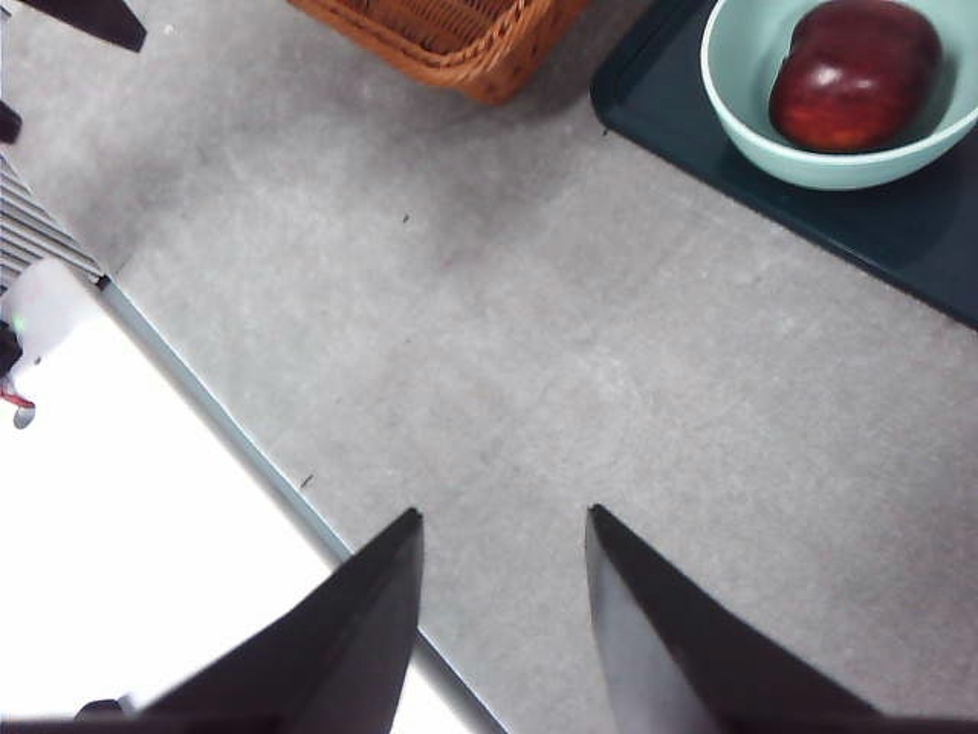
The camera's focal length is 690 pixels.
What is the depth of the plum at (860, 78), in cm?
27.8
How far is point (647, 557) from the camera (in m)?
0.10
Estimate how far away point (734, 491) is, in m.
0.29
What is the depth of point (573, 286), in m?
0.35
